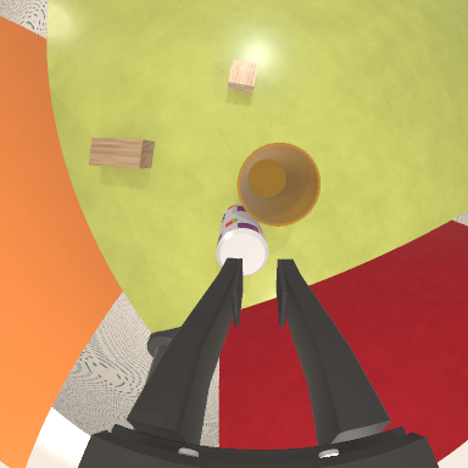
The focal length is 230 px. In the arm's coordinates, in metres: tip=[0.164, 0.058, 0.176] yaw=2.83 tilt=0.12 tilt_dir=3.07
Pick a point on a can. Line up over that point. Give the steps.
Can: at (241, 240)
Spot straight below the gripper: (251, 236)
Gap right in the image ≈ -0.008 m
Gap up in the image ≈ -0.004 m
Image right, in the arm's axes = (cos(yaw), sin(yaw)) = (cos(2.83), sin(2.83)) = (-0.952, 0.307)
Image up, in the arm's axes = (-sin(yaw), cos(yaw)) = (-0.307, -0.952)
Move = gap right · image right + gap up · image up = -0.008 · (-0.952, 0.307) + (-0.004) · (-0.307, -0.952) = (0.009, 0.001) m
New position = tip + move = (0.164, 0.058) + (0.009, 0.001) = (0.173, 0.059) m
Distance to move = √(0.009² + 0.001²) = 0.009 m
Lined up to begin with (within 0.02 m)? 0.009 < 0.02, so yes
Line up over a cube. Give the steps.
Cube: at (243, 76)
Spot straight below the gripper: (251, 236)
Gap right in the image ≈ -0.007 m
Gap up in the image ≈ 0.191 m
Image right, in the arm's axes = (cos(yaw), sin(yaw)) = (cos(2.83), sin(2.83)) = (-0.952, 0.307)
Image up, in the arm's axes = (-sin(yaw), cos(yaw)) = (-0.307, -0.952)
Move = gap right · image right + gap up · image up = -0.007 · (-0.952, 0.307) + 0.191 · (-0.307, -0.952) = (-0.052, -0.184) m
New position = tip + move = (0.164, 0.058) + (-0.052, -0.184) = (0.112, -0.126) m
Distance to move = √((-0.052)² + (-0.184)²) = 0.191 m
Lined up to begin with (within 0.02 m)? 0.191 ≥ 0.02, so no
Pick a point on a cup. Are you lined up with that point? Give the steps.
Cup: at (278, 184)
Spot straight below the gripper: (251, 236)
Gap right in the image ≈ 0.050 m
Gap up in the image ≈ 0.037 m
Image right, in the arm's axes = (cos(yaw), sin(yaw)) = (cos(2.83), sin(2.83)) = (-0.952, 0.307)
Image up, in the arm's axes = (-sin(yaw), cos(yaw)) = (-0.307, -0.952)
Move = gap right · image right + gap up · image up = 0.050 · (-0.952, 0.307) + 0.037 · (-0.307, -0.952) = (-0.059, -0.020) m
New position = tip + move = (0.164, 0.058) + (-0.059, -0.020) = (0.105, 0.038) m
Distance to move = √((-0.059)² + (-0.020)²) = 0.062 m
Lined up (within 0.02 m)? 0.062 ≥ 0.02, so no
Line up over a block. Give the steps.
Block: at (121, 152)
Spot straight below the gripper: (251, 236)
Gap right in the image ≈ -0.170 m
Gap up in the image ≈ 0.092 m
Image right, in the arm's axes = (cos(yaw), sin(yaw)) = (cos(2.83), sin(2.83)) = (-0.952, 0.307)
Image up, in the arm's axes = (-sin(yaw), cos(yaw)) = (-0.307, -0.952)
Move = gap right · image right + gap up · image up = -0.170 · (-0.952, 0.307) + 0.092 · (-0.307, -0.952) = (0.134, -0.140) m
New position = tip + move = (0.164, 0.058) + (0.134, -0.140) = (0.298, -0.082) m
Distance to move = √(0.134² + (-0.140)²) = 0.194 m
Lined up to begin with (within 0.02 m)? 0.194 ≥ 0.02, so no
